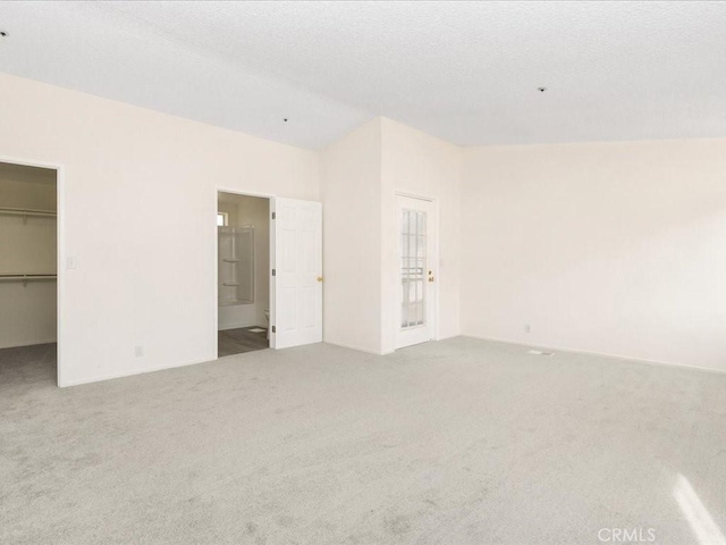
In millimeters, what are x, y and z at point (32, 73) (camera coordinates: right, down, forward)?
(-2866, -1726, 3547)

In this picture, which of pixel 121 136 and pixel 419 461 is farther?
pixel 121 136

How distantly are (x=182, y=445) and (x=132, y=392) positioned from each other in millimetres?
1364

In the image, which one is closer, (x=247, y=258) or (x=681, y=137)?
(x=681, y=137)

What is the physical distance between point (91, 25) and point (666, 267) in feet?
19.6

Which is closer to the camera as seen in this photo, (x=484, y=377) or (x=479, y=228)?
(x=484, y=377)

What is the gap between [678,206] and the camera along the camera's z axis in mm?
4598

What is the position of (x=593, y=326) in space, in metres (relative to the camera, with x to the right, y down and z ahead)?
(2.92, 0.68, 5.18)

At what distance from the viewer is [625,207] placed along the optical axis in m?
4.92

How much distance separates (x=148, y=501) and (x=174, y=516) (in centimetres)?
21

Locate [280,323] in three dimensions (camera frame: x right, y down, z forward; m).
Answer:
(-1.09, 0.67, 5.41)

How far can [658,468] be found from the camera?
2.35 meters

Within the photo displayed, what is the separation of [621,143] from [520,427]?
388 centimetres

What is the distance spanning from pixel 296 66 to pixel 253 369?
9.93ft

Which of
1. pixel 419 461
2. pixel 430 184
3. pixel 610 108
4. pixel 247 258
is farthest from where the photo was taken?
pixel 247 258

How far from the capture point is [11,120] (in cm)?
356

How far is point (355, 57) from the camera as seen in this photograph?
3.30m

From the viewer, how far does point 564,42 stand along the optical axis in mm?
2807

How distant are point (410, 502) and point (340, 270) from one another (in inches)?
151

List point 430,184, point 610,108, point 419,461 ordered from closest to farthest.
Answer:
point 419,461
point 610,108
point 430,184

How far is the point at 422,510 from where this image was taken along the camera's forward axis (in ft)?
6.42

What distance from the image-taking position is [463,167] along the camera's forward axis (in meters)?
6.35

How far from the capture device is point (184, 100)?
13.6 ft
